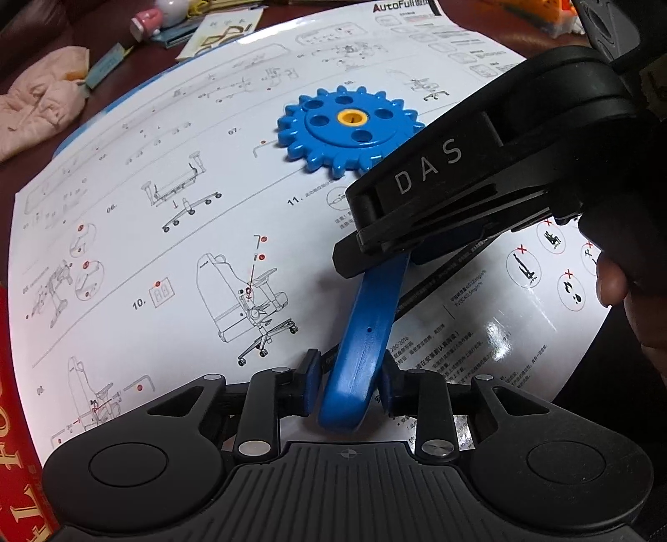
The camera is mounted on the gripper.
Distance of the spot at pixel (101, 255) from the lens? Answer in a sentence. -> Measured from the camera, the spot at pixel (101, 255) is 19.3 centimetres away.
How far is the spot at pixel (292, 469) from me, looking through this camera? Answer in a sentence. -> The spot at pixel (292, 469) sits 5.4 centimetres from the camera.
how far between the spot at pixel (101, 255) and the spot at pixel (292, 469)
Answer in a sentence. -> Measured point to point, the spot at pixel (101, 255) and the spot at pixel (292, 469) are 23.8 centimetres apart.
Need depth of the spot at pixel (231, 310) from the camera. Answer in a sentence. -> In this image, the depth of the spot at pixel (231, 310) is roughly 18.0 centimetres.
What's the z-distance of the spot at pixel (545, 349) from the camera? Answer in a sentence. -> In camera coordinates, the spot at pixel (545, 349) has a depth of 17.0 centimetres.
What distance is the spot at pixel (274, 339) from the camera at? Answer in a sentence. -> As far as I can tell, the spot at pixel (274, 339) is 17.3 centimetres from the camera.
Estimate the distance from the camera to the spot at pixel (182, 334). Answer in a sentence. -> The spot at pixel (182, 334) appears at a camera distance of 17.2 centimetres.
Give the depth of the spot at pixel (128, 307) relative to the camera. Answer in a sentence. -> The distance from the camera to the spot at pixel (128, 307) is 17.7 centimetres.
